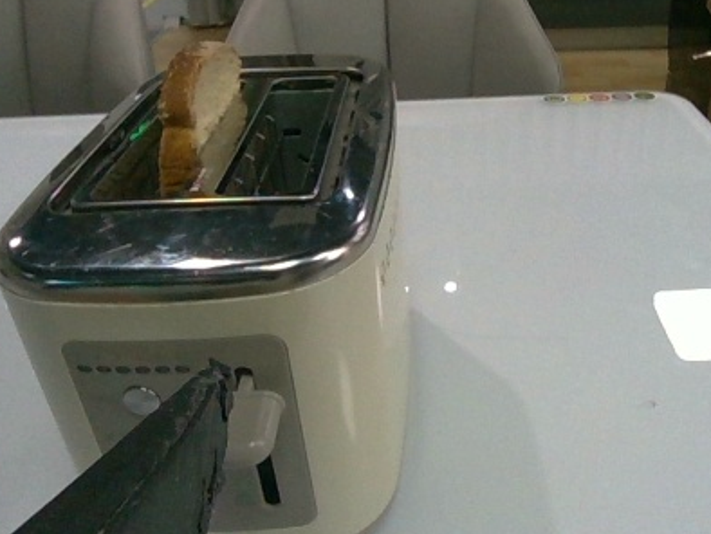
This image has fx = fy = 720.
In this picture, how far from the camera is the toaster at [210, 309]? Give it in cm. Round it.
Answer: 26 centimetres.
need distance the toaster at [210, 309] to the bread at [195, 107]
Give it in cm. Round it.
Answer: 12 centimetres.
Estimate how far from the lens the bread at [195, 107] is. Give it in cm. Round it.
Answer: 33 centimetres.
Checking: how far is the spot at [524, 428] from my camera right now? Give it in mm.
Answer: 435 millimetres.
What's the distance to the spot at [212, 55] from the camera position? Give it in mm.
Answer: 353 millimetres.
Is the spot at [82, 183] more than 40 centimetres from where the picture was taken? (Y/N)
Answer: N.
